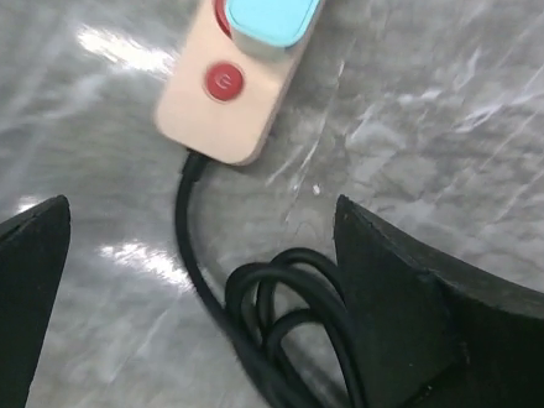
Q: how far are the fingertips from the strip at (238, 110) (centimetres)? Return JSON.

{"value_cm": 6.3}

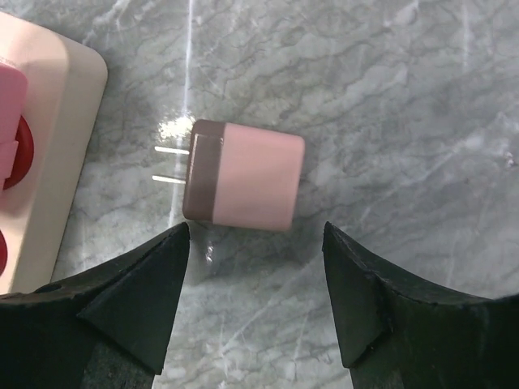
Q: how far are the fingertips from the cream power strip (centimetres)? Return JSON.

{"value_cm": 9.0}

